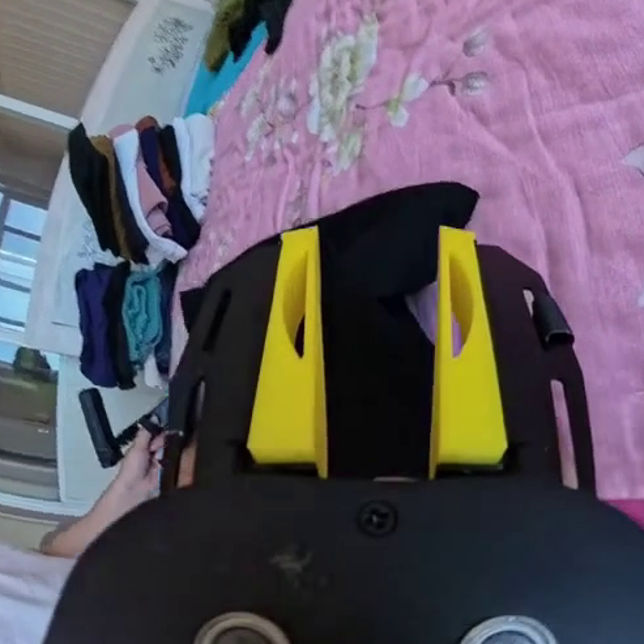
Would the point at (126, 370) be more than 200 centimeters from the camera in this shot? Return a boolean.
False

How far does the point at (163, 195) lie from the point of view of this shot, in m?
About 0.856 meters

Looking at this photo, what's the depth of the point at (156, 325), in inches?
About 39.6 inches

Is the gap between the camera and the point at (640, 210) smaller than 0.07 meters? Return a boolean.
False

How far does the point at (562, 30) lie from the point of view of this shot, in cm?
About 15.9 centimeters

